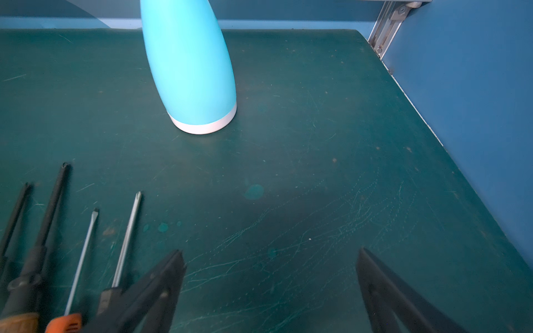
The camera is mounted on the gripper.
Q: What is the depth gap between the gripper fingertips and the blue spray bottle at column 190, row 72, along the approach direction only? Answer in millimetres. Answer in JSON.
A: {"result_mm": 125}
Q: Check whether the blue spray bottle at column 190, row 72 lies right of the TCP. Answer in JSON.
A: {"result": false}
